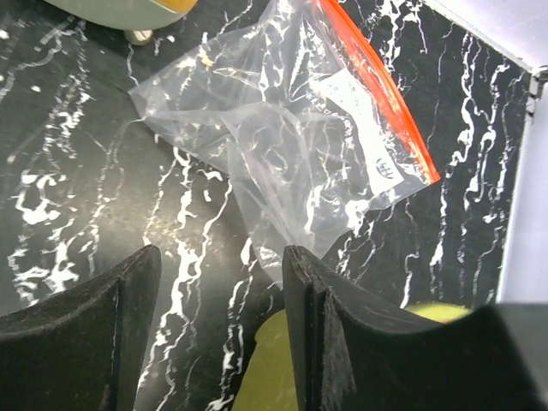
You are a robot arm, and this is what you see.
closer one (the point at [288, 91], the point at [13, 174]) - The point at [13, 174].
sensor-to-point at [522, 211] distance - 53.7 centimeters.
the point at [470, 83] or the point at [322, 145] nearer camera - The point at [322, 145].
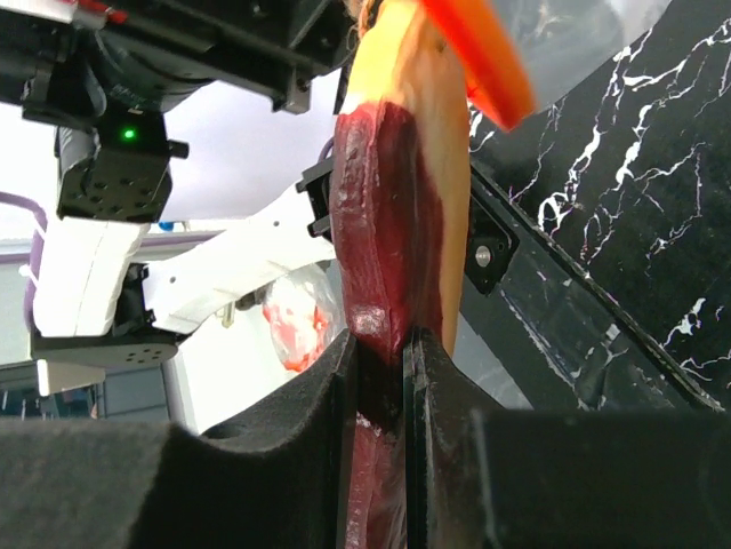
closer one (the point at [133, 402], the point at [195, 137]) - The point at [195, 137].
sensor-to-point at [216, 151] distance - 71.2 centimeters.
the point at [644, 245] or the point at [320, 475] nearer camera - The point at [320, 475].
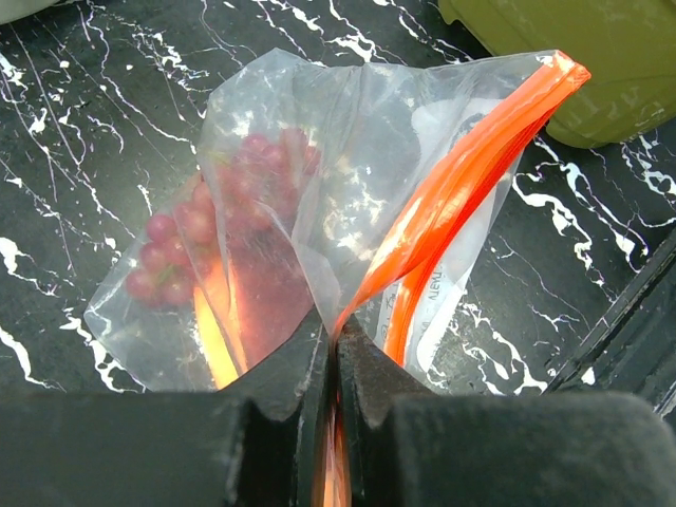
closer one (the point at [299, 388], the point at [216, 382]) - The point at [299, 388].
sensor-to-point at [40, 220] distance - 32.6 centimeters.
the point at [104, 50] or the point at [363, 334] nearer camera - The point at [363, 334].
